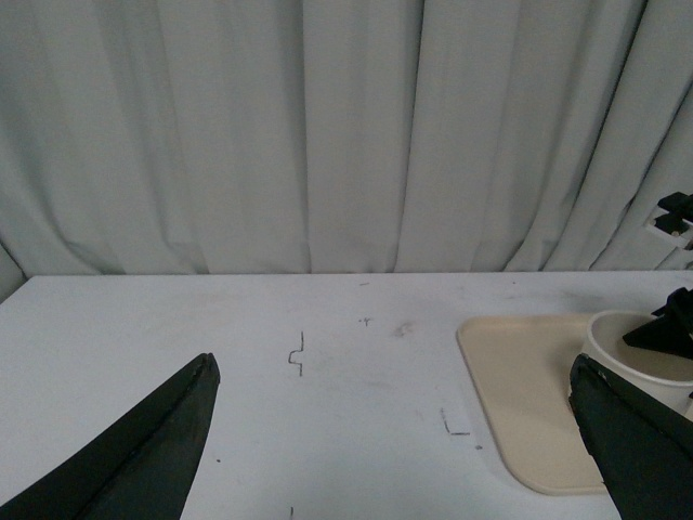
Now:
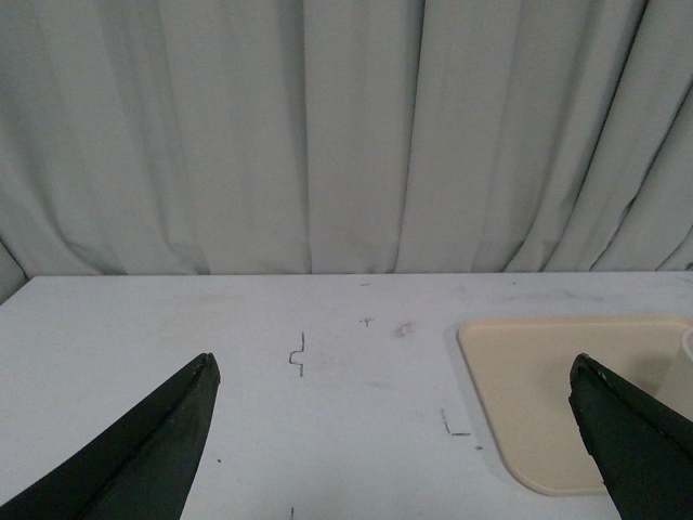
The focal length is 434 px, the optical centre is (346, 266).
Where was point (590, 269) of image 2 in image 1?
[590, 268]
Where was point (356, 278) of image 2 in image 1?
[356, 278]
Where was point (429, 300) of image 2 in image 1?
[428, 300]
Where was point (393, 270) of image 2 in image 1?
[392, 269]
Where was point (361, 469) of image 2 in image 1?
[360, 469]
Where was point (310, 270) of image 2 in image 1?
[309, 269]
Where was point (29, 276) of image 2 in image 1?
[28, 276]
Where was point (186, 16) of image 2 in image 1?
[185, 15]
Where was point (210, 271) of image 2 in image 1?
[209, 270]
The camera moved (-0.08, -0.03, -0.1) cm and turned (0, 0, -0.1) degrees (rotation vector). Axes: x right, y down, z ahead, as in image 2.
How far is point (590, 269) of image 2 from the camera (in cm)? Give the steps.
Same point in image 1: (590, 268)
Lens distortion: small
Corrected for the turn = (590, 268) rotated by (0, 0, 0.1) degrees = (590, 268)
Disparity in y = 268 − 269 = -1 px, too small to triangulate
Depth ≈ 64.1 cm
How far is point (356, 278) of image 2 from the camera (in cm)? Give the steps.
Same point in image 1: (356, 278)
Lens distortion: small
Corrected for the turn = (356, 278) rotated by (0, 0, 0.1) degrees = (356, 278)
Disparity in x = 356 − 356 = 0 px, too small to triangulate
Depth ≈ 62.1 cm
